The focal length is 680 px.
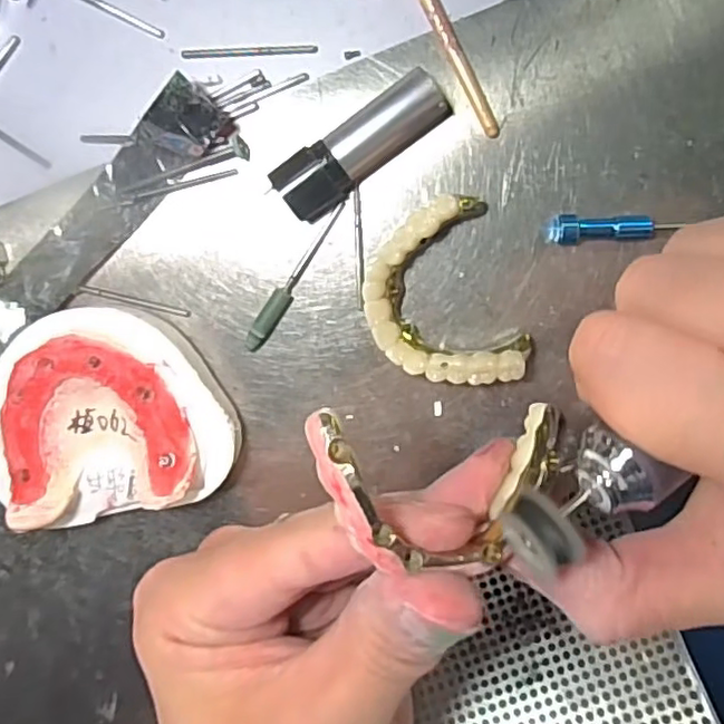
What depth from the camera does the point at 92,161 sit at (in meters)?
0.225

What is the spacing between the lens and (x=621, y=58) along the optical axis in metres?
0.205

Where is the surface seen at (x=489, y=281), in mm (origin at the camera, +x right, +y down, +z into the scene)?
(43, -29, 223)

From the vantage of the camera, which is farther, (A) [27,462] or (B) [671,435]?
(A) [27,462]

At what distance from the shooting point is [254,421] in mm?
238

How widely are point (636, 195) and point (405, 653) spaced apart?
6.08 inches

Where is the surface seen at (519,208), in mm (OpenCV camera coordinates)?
(52, -53, 217)

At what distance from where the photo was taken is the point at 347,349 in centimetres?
23.3

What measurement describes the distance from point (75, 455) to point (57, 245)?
70 millimetres

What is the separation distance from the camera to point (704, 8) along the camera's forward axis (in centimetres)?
20.0

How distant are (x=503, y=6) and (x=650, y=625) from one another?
7.09 inches

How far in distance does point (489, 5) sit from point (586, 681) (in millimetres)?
217

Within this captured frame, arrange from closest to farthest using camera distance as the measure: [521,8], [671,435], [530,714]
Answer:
[671,435] → [521,8] → [530,714]

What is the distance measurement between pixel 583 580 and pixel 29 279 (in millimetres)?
193

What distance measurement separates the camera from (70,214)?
9.06 inches

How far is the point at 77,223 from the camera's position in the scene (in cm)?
23.0

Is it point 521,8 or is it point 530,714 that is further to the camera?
point 530,714

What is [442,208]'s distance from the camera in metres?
0.203

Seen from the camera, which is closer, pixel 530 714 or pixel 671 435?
pixel 671 435

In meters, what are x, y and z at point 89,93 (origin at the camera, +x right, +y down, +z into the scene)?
(-0.090, -0.091, 0.221)

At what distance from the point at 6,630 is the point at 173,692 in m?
0.116

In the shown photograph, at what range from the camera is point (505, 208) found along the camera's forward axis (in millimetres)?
217

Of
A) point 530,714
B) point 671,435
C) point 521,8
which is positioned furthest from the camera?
point 530,714
